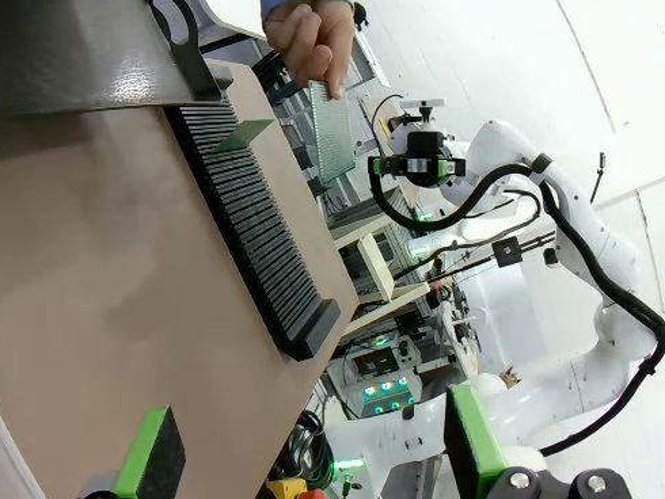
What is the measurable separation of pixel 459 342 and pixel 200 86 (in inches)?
101.12

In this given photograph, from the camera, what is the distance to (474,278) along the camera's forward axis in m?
3.000

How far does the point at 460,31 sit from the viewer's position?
301.9 cm

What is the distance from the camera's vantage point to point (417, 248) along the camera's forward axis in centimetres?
299.7

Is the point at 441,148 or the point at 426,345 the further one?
the point at 426,345

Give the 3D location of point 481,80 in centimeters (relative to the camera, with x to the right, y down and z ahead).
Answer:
(101.1, -113.7, 309.3)

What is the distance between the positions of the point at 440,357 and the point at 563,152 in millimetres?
1636

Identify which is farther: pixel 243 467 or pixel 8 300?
pixel 243 467

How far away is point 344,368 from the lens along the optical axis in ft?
9.816

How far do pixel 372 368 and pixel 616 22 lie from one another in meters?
2.889

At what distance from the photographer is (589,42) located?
2842mm

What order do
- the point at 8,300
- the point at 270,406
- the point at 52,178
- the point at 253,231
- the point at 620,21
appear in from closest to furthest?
the point at 8,300 → the point at 52,178 → the point at 270,406 → the point at 253,231 → the point at 620,21

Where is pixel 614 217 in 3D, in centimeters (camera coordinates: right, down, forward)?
(202.9, -24.4, 314.5)

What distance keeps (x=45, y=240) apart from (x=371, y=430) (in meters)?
0.741

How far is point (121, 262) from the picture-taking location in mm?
479

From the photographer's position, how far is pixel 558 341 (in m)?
3.465

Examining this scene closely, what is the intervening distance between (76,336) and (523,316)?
300.6 centimetres

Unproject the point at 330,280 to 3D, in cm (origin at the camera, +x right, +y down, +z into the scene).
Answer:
(-0.4, 6.1, 99.0)

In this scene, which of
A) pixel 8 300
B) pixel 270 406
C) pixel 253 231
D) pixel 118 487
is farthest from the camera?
pixel 253 231

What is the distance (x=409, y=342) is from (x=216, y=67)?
2.509 m

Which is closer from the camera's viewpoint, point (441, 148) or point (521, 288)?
point (441, 148)

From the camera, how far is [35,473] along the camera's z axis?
298 millimetres

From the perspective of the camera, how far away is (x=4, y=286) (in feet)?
1.100
